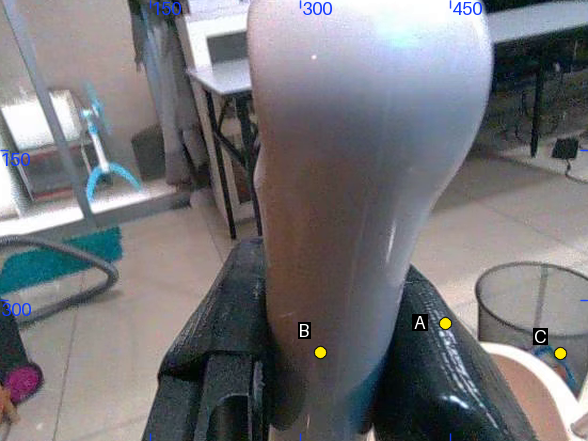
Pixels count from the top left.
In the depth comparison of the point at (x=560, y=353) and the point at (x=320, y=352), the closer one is the point at (x=320, y=352).
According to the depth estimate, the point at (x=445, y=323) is 6.6 centimetres from the camera.
